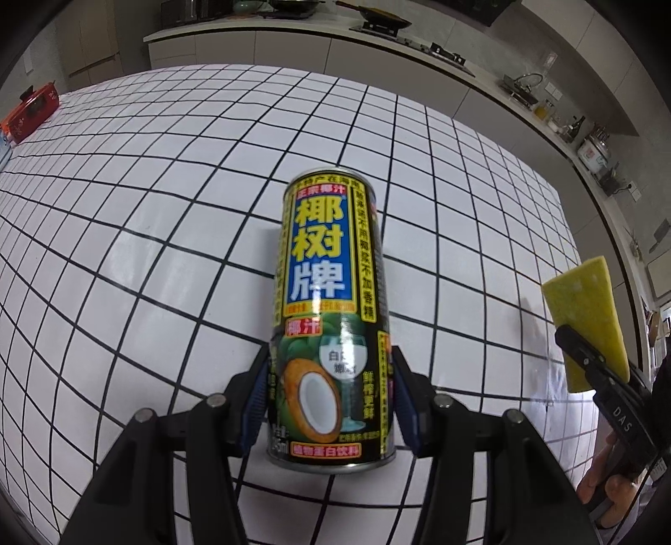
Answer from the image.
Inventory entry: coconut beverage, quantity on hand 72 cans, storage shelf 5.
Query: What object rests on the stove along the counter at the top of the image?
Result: It is a dark frying pan or wok with a handle.
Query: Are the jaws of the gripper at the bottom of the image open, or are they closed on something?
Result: Closed on a can
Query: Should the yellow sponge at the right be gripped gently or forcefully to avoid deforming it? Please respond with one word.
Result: Gently
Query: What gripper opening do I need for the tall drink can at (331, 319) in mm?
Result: approximately 46 mm
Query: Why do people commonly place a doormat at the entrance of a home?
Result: A doormat allows people to wipe dirt and moisture from their shoes before entering.
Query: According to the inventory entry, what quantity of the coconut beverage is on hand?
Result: 72 cans
